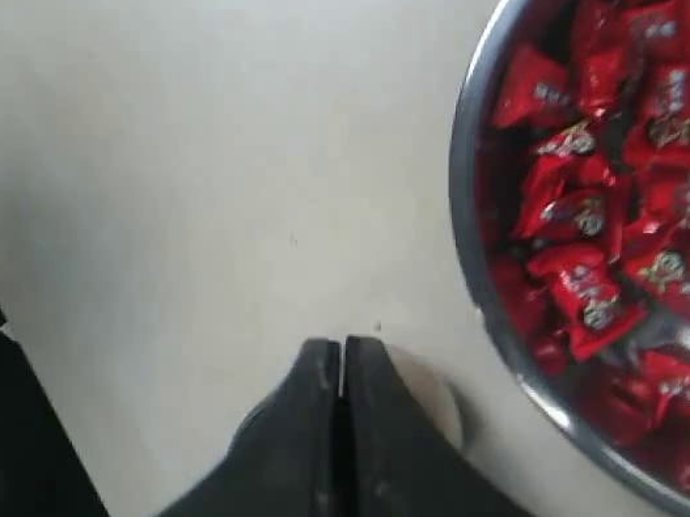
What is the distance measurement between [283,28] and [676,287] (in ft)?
0.625

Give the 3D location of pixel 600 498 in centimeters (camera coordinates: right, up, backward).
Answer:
(9.6, -8.9, -25.2)

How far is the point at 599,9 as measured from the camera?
22.0 cm

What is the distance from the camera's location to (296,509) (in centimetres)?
6.8

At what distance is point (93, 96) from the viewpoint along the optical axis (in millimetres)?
326

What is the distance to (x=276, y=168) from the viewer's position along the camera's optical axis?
0.954ft

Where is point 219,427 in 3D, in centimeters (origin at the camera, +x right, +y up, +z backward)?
(-5.9, -8.0, -31.4)

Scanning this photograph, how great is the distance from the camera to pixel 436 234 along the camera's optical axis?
266 millimetres

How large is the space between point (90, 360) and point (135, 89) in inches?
5.55

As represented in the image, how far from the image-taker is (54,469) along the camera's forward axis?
358 millimetres

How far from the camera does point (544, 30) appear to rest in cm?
21.6

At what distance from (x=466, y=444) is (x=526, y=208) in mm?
101

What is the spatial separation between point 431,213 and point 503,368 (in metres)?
0.068

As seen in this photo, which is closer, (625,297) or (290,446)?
(290,446)

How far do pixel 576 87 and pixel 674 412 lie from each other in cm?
11.5

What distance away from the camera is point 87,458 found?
34.8 cm

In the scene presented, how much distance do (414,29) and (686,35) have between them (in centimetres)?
10.0

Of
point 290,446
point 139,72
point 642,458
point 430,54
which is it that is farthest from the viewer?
point 139,72

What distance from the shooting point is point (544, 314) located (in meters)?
0.231

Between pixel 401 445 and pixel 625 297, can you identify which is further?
pixel 625 297

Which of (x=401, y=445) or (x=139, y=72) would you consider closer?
(x=401, y=445)

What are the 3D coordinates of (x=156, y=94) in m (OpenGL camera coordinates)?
(-0.092, 0.080, -0.312)

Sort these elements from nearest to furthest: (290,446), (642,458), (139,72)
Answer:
(290,446)
(642,458)
(139,72)
